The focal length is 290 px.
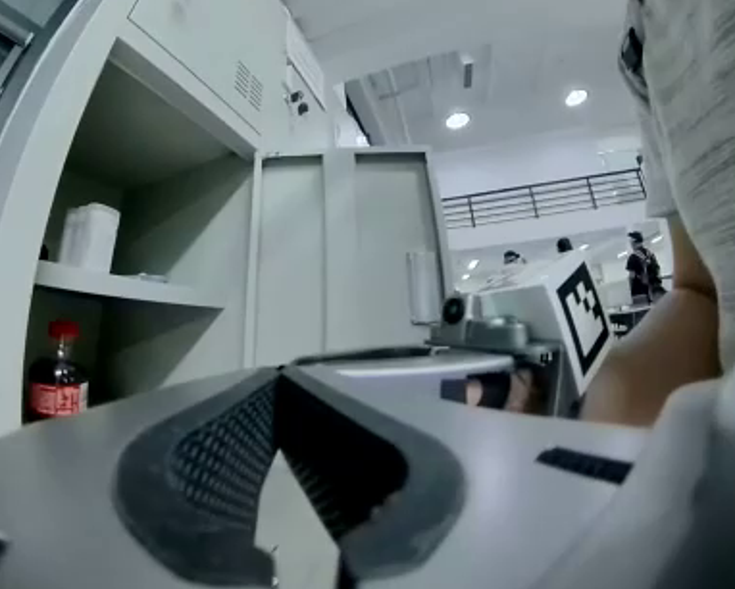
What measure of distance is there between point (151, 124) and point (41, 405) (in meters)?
0.361

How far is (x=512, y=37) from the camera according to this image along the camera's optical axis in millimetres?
1401

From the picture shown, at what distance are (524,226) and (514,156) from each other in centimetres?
157.7

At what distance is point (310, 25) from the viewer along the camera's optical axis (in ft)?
4.631

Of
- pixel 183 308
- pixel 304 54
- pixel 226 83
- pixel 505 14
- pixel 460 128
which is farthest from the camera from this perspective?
pixel 460 128

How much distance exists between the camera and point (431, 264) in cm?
38.0

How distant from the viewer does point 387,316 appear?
373mm

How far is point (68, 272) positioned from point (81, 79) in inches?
6.42

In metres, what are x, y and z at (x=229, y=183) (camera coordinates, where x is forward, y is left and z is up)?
(0.388, 0.207, 0.168)

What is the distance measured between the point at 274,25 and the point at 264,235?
0.473 meters

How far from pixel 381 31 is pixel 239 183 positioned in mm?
1894

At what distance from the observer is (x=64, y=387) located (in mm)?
172

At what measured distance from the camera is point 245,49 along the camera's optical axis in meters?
0.319

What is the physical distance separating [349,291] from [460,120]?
6.132m

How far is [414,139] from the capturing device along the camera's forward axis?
5486mm

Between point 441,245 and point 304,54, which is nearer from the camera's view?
point 441,245

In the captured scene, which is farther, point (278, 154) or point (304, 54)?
point (304, 54)

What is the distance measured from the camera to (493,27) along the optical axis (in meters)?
1.377

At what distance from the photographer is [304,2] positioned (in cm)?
123.3

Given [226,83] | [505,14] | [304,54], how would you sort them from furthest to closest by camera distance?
[505,14] → [304,54] → [226,83]

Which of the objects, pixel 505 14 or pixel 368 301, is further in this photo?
pixel 505 14

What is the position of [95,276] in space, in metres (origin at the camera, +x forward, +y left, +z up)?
(0.183, 0.234, 0.004)

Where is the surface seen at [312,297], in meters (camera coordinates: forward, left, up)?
(0.354, 0.065, -0.005)
